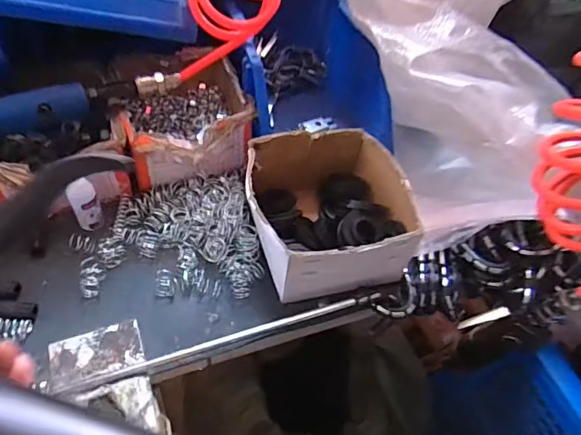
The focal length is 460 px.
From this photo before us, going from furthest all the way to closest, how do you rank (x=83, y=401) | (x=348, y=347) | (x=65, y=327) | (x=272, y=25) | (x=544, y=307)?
(x=348, y=347) > (x=272, y=25) > (x=544, y=307) > (x=65, y=327) > (x=83, y=401)

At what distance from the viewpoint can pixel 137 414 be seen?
31.4cm

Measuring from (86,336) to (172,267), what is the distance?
9.7 cm

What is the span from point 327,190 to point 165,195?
0.17m

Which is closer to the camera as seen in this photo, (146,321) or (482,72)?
(146,321)

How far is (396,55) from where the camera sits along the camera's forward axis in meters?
0.44

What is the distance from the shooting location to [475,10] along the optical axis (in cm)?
46.5

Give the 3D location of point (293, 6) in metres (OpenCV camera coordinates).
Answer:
(0.002, -0.257, 0.572)

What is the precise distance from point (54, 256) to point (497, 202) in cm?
43.4

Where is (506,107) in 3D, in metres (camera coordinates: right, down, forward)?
(0.185, -0.094, 0.413)

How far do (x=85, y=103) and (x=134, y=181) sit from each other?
0.299 ft

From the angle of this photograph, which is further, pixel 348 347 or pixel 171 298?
pixel 348 347

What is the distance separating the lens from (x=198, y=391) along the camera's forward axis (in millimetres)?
690

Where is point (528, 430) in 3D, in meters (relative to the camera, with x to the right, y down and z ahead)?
(0.283, 0.255, 0.554)

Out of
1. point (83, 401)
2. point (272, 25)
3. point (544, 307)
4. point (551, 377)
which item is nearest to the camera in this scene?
point (83, 401)

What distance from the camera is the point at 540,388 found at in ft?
1.68

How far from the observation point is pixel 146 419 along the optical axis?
0.31 meters

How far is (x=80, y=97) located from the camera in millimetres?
433

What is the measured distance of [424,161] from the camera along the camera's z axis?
0.53 metres

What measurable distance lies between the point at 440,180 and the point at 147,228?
1.024 feet

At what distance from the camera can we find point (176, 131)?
530mm

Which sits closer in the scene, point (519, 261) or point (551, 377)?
point (519, 261)

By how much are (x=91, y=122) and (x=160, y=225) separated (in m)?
0.16
